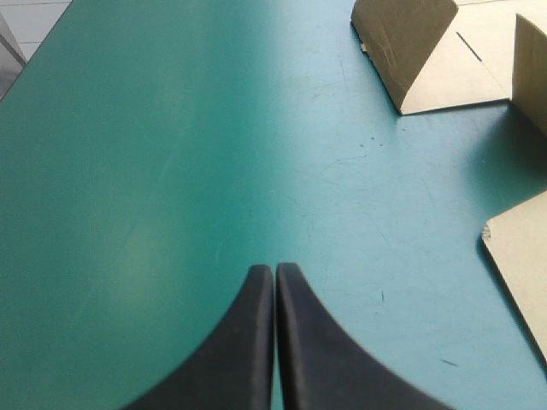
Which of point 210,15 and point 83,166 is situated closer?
point 83,166

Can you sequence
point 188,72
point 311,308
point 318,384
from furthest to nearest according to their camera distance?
point 188,72, point 311,308, point 318,384

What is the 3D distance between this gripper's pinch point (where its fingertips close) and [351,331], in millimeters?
158

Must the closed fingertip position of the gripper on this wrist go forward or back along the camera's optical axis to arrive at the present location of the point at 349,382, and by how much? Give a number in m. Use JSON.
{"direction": "back", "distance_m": 0.056}

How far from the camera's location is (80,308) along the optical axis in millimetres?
277

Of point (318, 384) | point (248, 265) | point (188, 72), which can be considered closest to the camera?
point (318, 384)

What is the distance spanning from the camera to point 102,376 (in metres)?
0.249

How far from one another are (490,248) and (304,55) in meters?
0.274

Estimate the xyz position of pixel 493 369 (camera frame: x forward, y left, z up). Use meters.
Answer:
(0.241, -0.126, -0.105)

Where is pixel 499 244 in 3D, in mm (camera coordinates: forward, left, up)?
(293, -158, -42)

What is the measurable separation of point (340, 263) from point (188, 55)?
11.85 inches

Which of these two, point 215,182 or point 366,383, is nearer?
point 366,383

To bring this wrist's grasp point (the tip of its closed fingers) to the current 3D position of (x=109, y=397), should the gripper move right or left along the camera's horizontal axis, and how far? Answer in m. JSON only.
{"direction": "left", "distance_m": 0.092}

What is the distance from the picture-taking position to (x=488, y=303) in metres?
0.266

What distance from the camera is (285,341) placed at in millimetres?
87

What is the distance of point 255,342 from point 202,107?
13.87 inches

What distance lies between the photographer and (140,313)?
273mm

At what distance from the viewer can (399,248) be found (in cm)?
29.5

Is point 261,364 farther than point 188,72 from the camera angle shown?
No

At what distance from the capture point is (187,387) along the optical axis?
0.063m

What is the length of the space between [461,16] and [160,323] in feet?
1.530

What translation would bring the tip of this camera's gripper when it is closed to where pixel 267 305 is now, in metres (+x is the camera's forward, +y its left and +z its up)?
(-0.028, 0.002, 0.005)

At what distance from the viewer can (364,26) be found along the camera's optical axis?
0.469m

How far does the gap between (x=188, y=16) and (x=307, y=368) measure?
527 millimetres

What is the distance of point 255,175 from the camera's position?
347 mm

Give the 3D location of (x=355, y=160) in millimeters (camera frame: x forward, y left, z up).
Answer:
(353, -72, 20)

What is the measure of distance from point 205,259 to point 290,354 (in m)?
0.227
